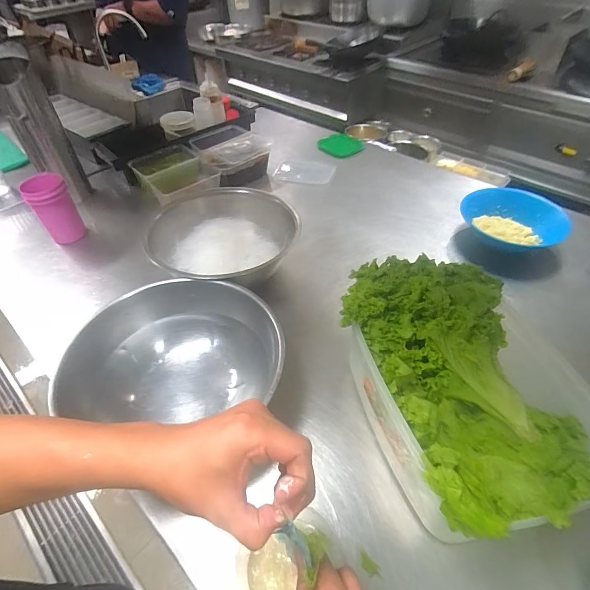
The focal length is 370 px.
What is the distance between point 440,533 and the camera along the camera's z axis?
441 millimetres

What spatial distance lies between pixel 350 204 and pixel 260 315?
1.597ft

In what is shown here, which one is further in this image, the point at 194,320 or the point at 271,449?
the point at 194,320

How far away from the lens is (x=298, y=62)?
92.89 inches

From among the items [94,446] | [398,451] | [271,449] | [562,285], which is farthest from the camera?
[562,285]

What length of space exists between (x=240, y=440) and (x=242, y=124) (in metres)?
1.148

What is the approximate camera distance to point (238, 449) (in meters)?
0.239

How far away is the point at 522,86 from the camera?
165.0cm

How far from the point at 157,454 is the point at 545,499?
36.9 centimetres

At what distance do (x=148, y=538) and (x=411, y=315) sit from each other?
125.9 cm

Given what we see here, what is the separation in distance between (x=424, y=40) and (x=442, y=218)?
179.9cm

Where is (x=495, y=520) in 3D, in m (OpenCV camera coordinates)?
(0.189, 0.212, 0.344)

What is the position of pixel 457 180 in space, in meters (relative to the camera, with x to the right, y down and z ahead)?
(0.458, -0.324, 1.034)

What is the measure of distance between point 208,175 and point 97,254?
34.1 cm

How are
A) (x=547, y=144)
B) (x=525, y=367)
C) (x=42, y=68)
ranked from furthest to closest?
(x=547, y=144) > (x=42, y=68) > (x=525, y=367)

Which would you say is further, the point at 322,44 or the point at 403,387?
the point at 322,44

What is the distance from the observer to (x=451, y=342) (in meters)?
0.478

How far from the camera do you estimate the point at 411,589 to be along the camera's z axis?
423mm

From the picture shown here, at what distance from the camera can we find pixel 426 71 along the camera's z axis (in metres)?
1.857

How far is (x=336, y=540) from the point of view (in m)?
0.451

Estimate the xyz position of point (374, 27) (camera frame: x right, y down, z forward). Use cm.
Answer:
(48.7, -163.4, 223.3)

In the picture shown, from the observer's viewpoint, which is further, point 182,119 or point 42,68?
point 42,68

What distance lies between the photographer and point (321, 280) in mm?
786
